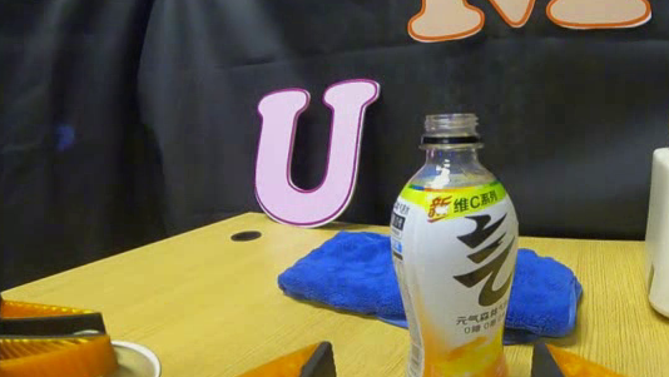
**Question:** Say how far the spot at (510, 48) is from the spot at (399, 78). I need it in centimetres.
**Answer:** Roughly 19.3 cm

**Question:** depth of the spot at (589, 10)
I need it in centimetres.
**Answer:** Roughly 42.3 cm

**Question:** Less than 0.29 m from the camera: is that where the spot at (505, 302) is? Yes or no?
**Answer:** Yes

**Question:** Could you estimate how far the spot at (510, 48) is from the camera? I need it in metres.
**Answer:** Roughly 0.518 m

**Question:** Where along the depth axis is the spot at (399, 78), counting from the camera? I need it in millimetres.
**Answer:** Roughly 638 mm

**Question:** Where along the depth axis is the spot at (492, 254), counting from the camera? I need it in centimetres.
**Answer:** Roughly 15.9 cm

